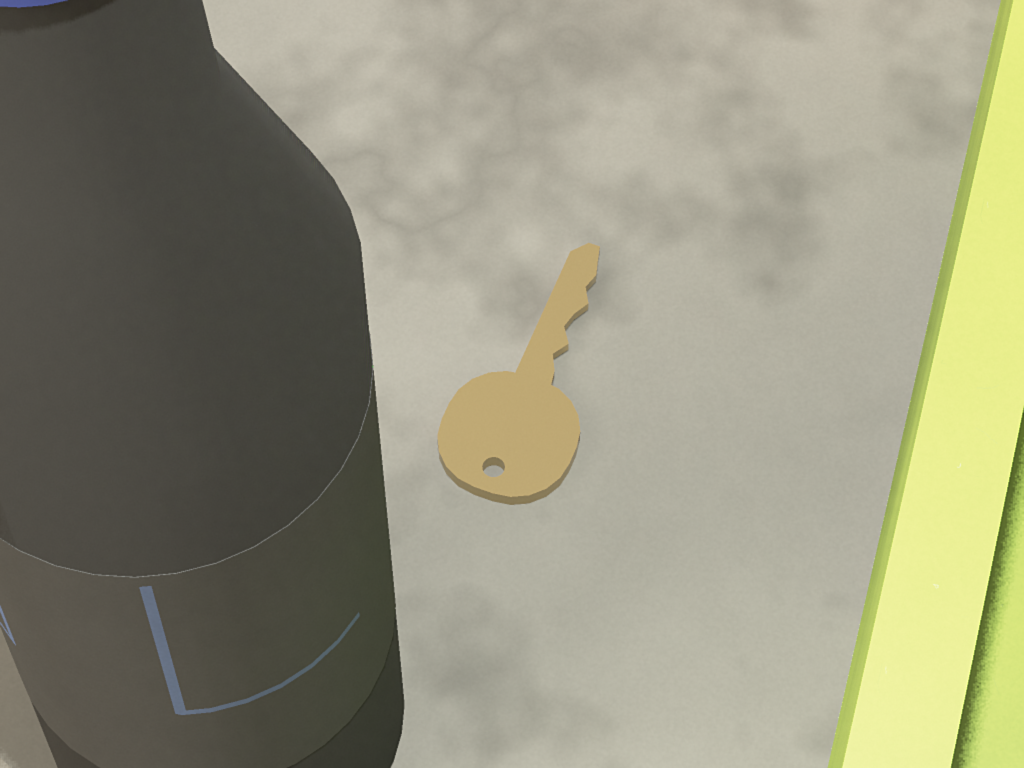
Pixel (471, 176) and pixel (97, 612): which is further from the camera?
pixel (471, 176)
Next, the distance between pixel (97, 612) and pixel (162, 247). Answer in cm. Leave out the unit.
7.1
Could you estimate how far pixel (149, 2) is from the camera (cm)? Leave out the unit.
27.8
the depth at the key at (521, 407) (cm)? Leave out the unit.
48.7
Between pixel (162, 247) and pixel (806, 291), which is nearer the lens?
pixel (162, 247)
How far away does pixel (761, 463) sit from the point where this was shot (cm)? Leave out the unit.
48.5
